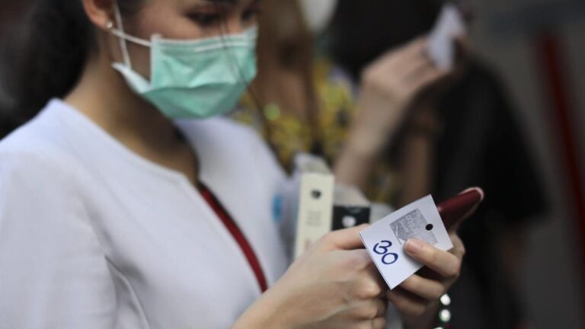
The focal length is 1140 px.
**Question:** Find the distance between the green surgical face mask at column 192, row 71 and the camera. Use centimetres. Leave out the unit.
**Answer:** 111.3

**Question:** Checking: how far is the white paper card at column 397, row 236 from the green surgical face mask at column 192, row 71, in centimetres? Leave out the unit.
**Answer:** 27.9

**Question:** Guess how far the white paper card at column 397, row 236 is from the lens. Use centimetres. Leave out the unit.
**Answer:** 97.5

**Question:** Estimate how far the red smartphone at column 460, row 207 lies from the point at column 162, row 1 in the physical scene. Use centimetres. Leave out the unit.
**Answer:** 34.1

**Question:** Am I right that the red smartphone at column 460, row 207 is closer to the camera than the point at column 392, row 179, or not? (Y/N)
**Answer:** Y.

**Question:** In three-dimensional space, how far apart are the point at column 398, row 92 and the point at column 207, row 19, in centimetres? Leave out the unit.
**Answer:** 45.5

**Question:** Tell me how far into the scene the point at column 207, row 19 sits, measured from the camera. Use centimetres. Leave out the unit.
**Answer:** 109.4

